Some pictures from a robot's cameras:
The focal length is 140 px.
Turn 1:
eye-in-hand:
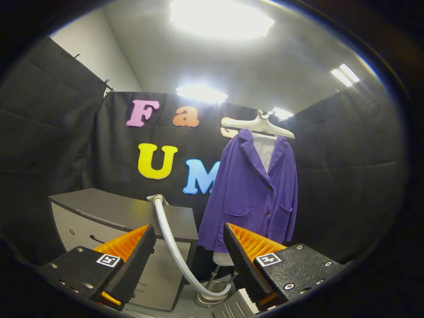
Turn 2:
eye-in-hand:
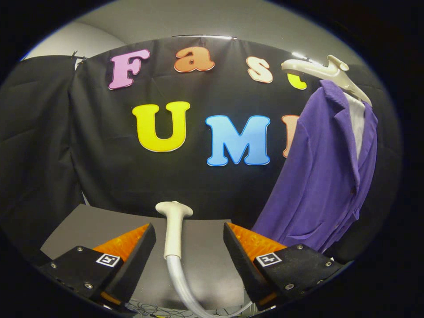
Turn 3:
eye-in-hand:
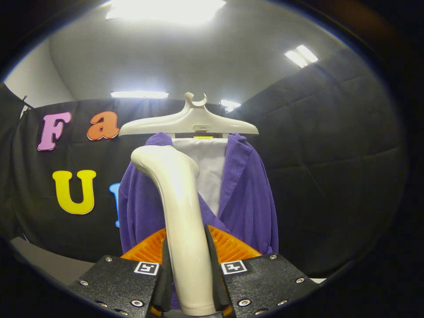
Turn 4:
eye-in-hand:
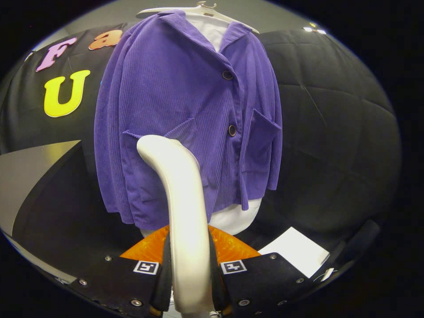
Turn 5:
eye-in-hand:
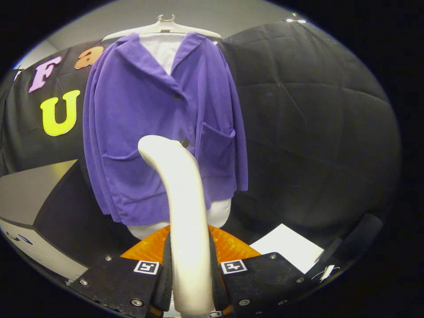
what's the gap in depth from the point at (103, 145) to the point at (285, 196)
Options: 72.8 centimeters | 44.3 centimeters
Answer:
44.3 centimeters
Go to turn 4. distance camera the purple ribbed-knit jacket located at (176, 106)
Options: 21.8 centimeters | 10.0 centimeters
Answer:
21.8 centimeters
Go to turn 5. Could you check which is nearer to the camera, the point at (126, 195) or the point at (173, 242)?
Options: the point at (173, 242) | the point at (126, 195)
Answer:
the point at (173, 242)
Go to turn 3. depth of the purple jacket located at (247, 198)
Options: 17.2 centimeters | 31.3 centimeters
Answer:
31.3 centimeters
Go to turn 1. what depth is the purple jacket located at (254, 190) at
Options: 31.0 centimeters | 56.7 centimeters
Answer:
56.7 centimeters
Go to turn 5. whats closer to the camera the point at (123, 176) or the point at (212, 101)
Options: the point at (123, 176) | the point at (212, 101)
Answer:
the point at (123, 176)
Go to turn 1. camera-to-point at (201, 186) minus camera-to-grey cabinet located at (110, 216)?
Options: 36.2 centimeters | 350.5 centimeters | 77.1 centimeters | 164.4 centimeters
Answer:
77.1 centimeters
